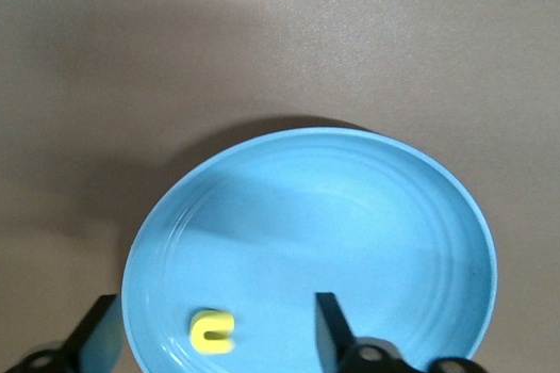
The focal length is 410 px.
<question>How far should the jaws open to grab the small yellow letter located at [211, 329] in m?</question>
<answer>0.024 meters</answer>
